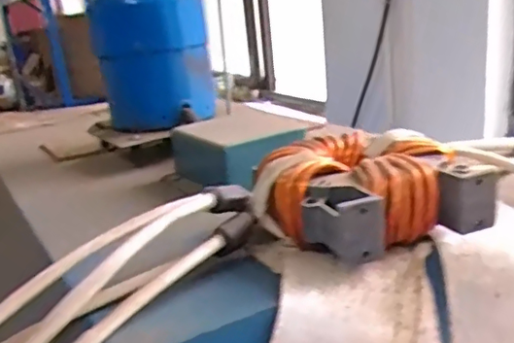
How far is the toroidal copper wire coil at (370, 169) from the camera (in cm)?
35.7
